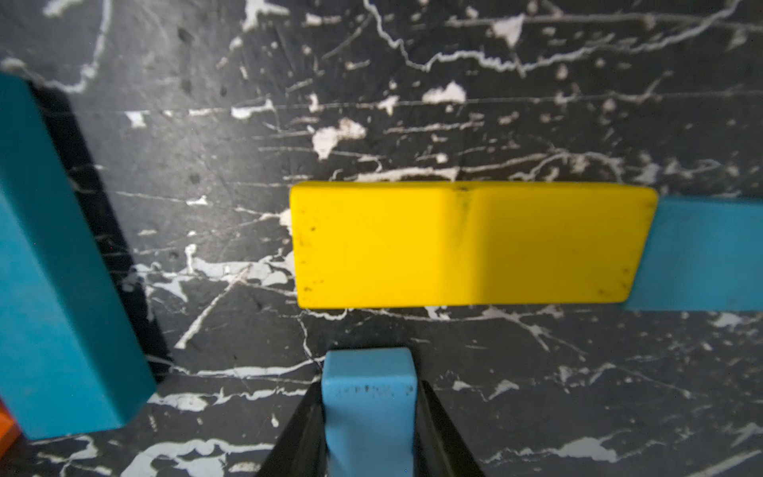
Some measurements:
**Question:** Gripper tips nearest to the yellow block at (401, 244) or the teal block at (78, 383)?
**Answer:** the yellow block

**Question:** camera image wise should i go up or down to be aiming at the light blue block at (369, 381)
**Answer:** up

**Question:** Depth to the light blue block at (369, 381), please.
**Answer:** 75 mm

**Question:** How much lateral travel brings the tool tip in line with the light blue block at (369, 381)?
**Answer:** left by 1 mm

